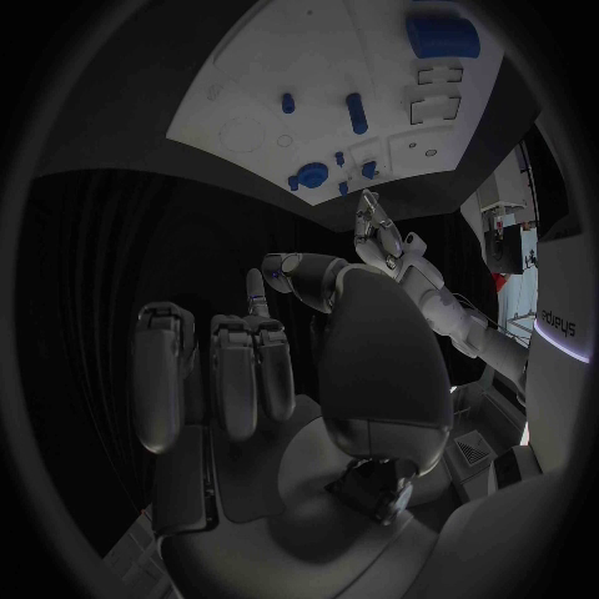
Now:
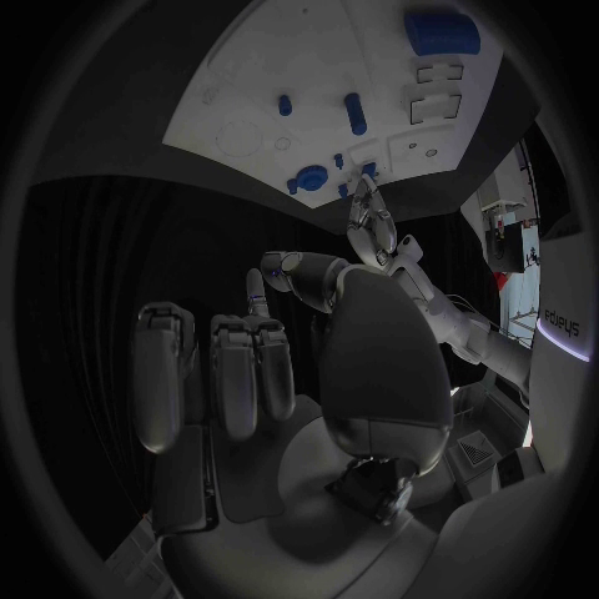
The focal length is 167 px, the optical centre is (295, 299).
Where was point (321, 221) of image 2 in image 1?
[321, 218]
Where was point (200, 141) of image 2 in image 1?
[203, 137]
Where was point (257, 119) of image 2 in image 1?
[260, 116]
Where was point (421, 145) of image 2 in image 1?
[420, 145]
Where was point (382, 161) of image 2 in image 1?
[382, 160]
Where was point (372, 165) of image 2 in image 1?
[372, 164]
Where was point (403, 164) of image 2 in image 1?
[403, 163]
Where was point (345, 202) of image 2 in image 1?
[345, 200]
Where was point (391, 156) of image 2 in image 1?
[391, 155]
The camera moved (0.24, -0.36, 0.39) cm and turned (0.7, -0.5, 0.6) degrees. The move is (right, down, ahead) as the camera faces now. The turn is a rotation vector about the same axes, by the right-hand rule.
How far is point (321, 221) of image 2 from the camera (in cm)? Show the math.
Match in image 1: (321, 218)
Lens distortion: too large to triangulate
Depth ≈ 59.0 cm
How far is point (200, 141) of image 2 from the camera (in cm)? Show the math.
Match in image 1: (203, 137)
Lens distortion: too large to triangulate
Depth ≈ 15.7 cm
